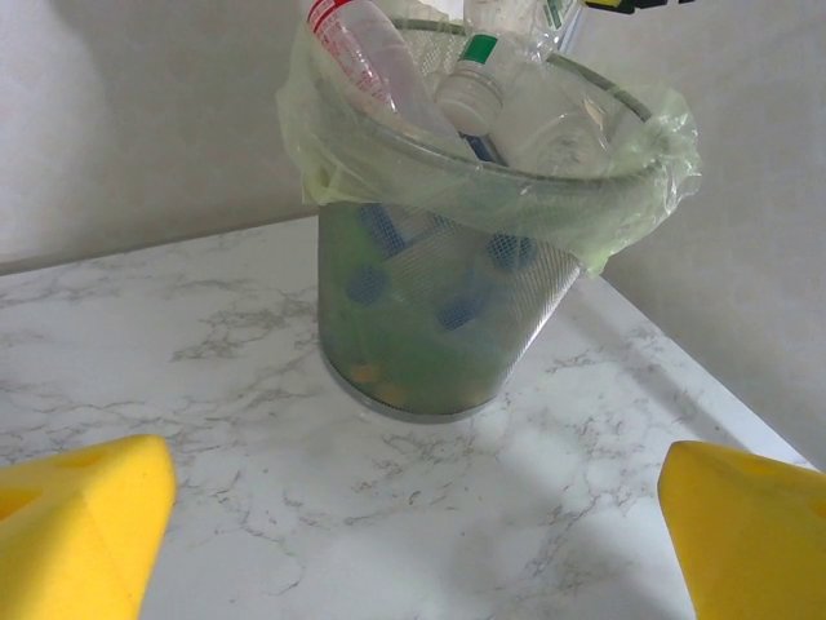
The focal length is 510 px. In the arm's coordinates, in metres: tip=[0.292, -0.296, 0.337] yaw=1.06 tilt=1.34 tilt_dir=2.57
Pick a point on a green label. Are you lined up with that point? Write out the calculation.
Green label: at (480, 45)
Spot straight below the gripper: below the picture
Error right in the picture ~ 0.046 m
Error up in the picture ~ 0.326 m
Picture right, in the arm's axes = (cos(yaw), sin(yaw)) = (cos(1.06), sin(1.06)) = (0.489, 0.872)
Picture up, in the arm's axes = (-sin(yaw), cos(yaw)) = (-0.872, 0.489)
Move = error right * picture right + error up * picture up = 0.046 * (0.489, 0.872) + 0.326 * (-0.872, 0.489) = (-0.262, 0.200) m
New position = tip + move = (0.292, -0.296) + (-0.262, 0.200) = (0.030, -0.096) m
Length of the move = sqrt((-0.262)**2 + 0.200**2) = 0.330 m
Lined up (within 0.02 m)? 0.330 >= 0.02, so no
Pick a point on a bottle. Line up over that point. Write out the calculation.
Bottle: at (354, 31)
Spot straight below the gripper: below the picture
Error right in the picture ~ -0.040 m
Error up in the picture ~ 0.313 m
Picture right, in the arm's axes = (cos(yaw), sin(yaw)) = (cos(1.06), sin(1.06)) = (0.489, 0.872)
Picture up, in the arm's axes = (-sin(yaw), cos(yaw)) = (-0.872, 0.489)
Move = error right * picture right + error up * picture up = -0.040 * (0.489, 0.872) + 0.313 * (-0.872, 0.489) = (-0.292, 0.118) m
New position = tip + move = (0.292, -0.296) + (-0.292, 0.118) = (0.000, -0.178) m
Length of the move = sqrt((-0.292)**2 + 0.118**2) = 0.315 m
Lined up before the move (within 0.02 m)? 0.315 >= 0.02, so no
